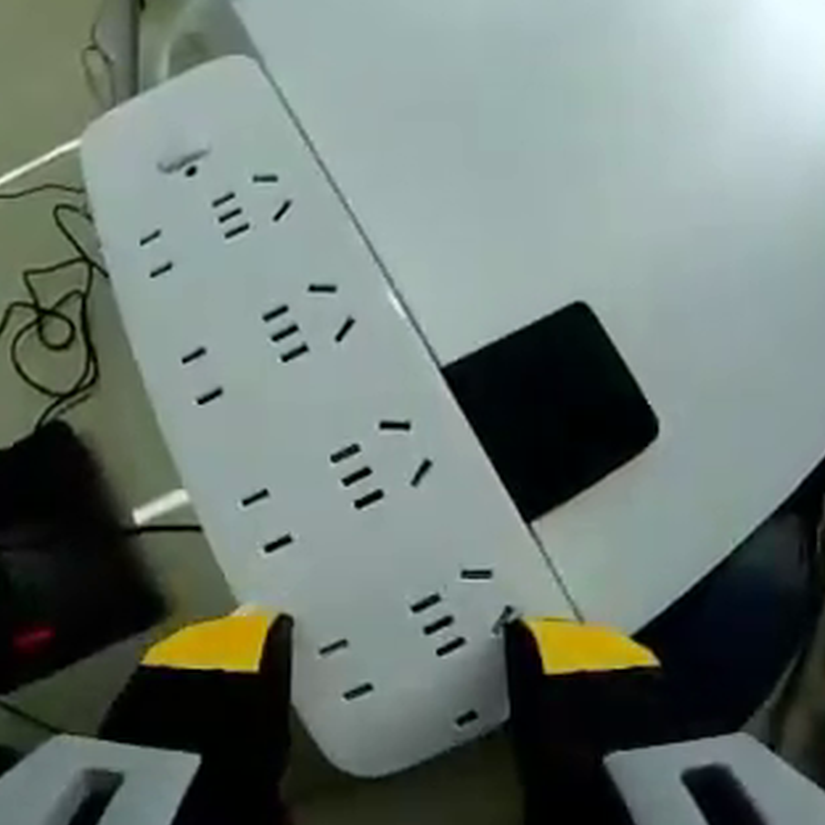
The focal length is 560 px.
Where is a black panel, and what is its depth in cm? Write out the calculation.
Location: (553, 411)
Edge pixels: (513, 331), (597, 480)
Size in pixels = sqrt((597 - 513)^2 + (480 - 331)^2) = 171 px
True size ≈ 5.0 cm
Distance from the camera = focal length * true size / size in pixels = 560 * 5.0 / 171 = 16.4 cm
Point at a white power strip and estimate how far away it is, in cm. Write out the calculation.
Location: (308, 456)
Edge pixels: (185, 485), (428, 350)
Size in pixels = sqrt((428 - 185)^2 + (485 - 350)^2) = 278 px
True size ≈ 7.2 cm
Distance from the camera = focal length * true size / size in pixels = 560 * 7.2 / 278 = 14.5 cm
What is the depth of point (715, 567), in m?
0.15
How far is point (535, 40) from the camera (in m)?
0.21
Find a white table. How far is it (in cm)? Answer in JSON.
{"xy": [670, 125], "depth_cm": 20.4}
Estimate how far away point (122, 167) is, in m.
0.16
